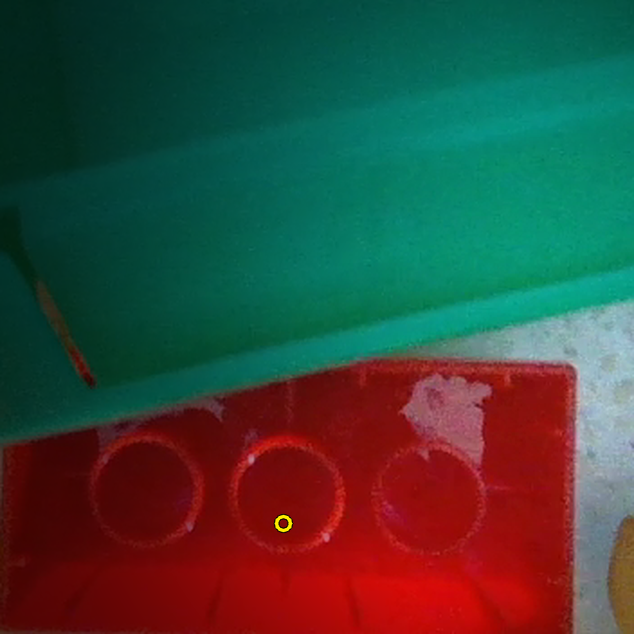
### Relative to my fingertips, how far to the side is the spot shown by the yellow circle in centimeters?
left: 0.3

